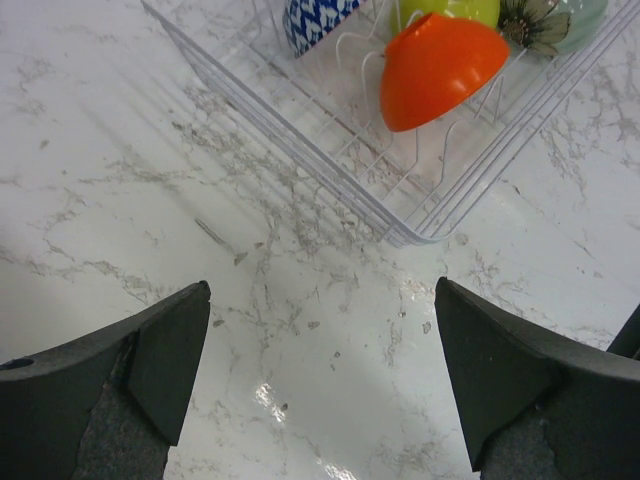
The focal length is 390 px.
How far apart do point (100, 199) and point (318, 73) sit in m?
0.254

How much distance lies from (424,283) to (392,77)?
0.605 feet

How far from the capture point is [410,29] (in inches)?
11.98

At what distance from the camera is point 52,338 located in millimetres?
340

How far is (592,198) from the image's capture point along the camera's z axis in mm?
400

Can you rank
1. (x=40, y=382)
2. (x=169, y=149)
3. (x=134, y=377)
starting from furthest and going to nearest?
(x=169, y=149)
(x=134, y=377)
(x=40, y=382)

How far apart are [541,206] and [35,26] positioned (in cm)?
56.2

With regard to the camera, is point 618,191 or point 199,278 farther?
point 618,191

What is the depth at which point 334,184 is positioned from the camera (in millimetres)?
378

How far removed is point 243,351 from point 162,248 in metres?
0.122

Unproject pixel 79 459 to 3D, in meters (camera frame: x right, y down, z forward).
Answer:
(-0.046, 0.041, 0.073)

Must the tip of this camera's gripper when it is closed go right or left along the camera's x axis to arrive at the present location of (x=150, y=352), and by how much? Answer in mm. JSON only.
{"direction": "left", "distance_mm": 43}

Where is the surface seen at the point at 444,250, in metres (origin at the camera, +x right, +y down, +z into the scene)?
(0.114, 0.009, 0.378)

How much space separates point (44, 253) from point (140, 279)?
9.3cm

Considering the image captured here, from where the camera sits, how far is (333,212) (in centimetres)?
38.1

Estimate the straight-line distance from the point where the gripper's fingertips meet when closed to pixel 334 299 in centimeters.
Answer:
21.5

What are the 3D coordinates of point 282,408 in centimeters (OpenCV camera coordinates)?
(-3.7, 14.4, 33.7)

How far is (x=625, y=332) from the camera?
0.370 m

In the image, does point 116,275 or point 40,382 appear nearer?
point 40,382

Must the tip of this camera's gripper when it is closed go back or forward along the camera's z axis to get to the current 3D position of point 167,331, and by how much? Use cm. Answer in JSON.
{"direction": "back", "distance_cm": 4.0}

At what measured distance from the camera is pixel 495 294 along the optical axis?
0.371 meters

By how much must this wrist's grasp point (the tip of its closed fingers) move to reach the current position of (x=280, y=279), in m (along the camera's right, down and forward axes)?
(-0.040, 0.017, 0.214)

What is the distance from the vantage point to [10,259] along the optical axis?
354 mm

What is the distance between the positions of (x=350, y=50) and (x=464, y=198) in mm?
204

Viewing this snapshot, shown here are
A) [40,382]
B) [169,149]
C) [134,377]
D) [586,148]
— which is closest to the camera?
[40,382]

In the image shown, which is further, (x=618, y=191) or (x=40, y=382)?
(x=618, y=191)

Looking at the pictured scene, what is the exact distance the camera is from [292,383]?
34.2 centimetres
